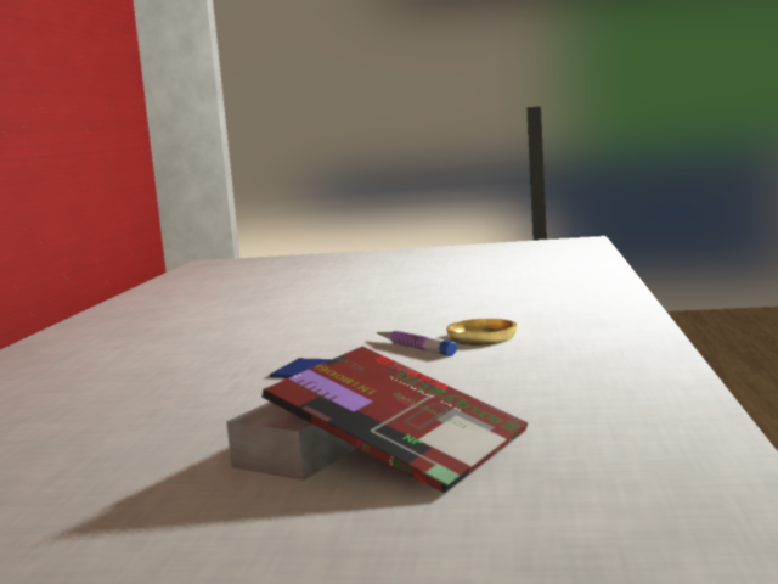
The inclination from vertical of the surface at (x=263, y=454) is 0 deg.
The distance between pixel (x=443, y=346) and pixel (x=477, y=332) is 8 centimeters.
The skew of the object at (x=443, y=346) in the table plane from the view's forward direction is 37 deg.
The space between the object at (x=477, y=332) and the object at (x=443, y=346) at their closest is 2 centimeters.
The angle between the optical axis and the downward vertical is 80 deg.
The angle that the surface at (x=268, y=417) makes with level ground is 0 deg.
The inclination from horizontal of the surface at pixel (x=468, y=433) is 19 deg.
